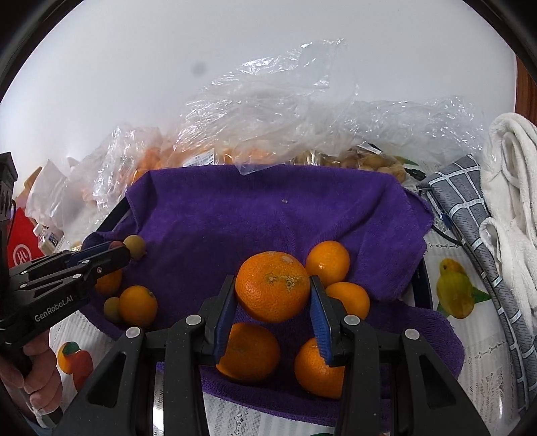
narrower than 0.075 metres, the large orange?
A) No
B) Yes
Answer:
B) Yes
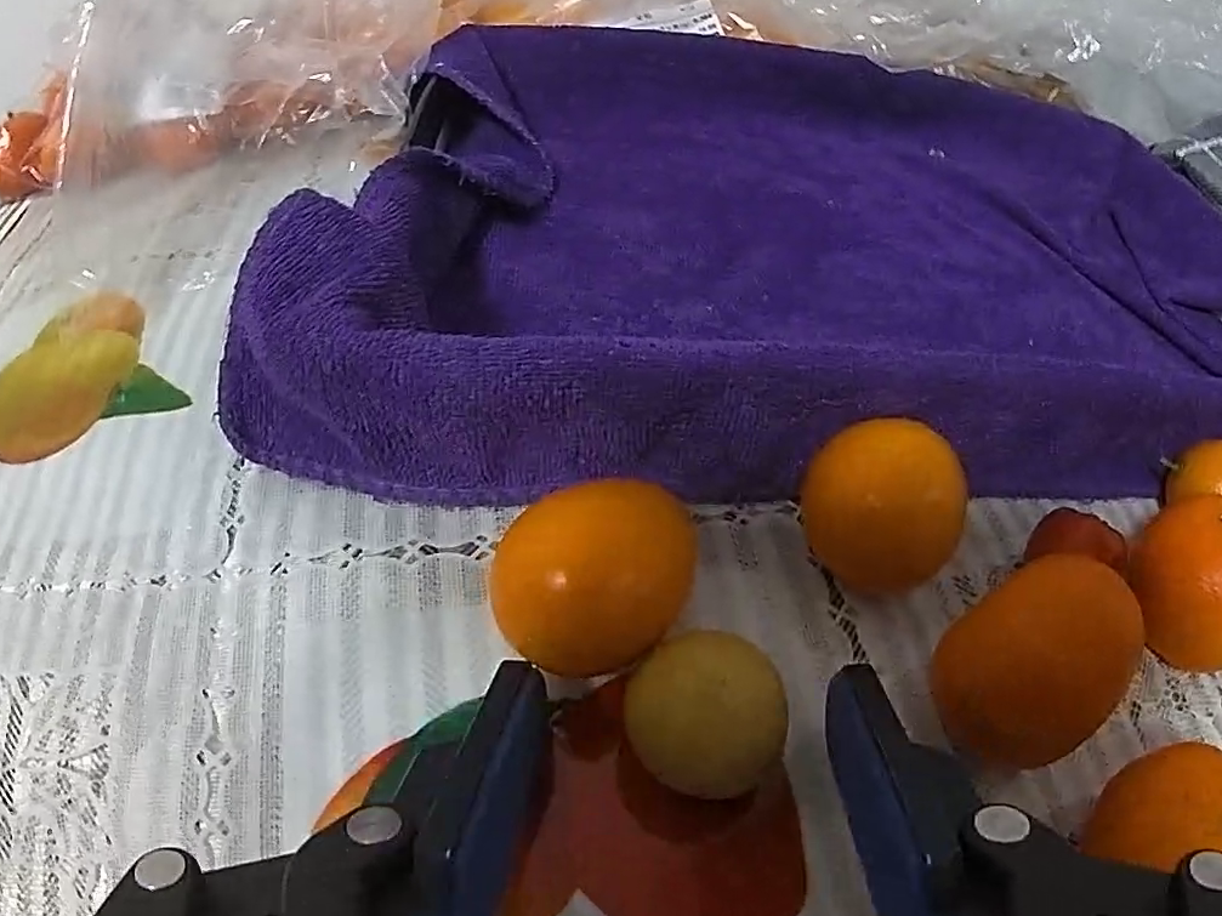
narrower than 0.02 metres, the bigger orange?
A) No
B) Yes
Answer:
A) No
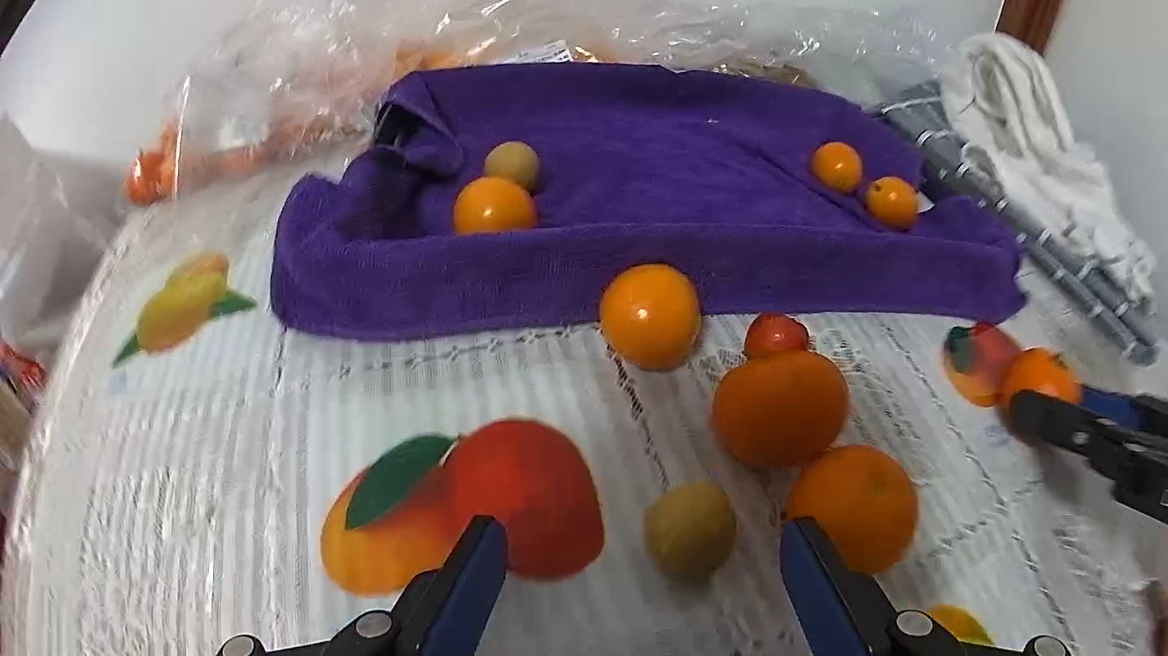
narrower than 0.01 metres, the small greenish fruit at (690, 529)?
A) No
B) Yes
Answer:
A) No
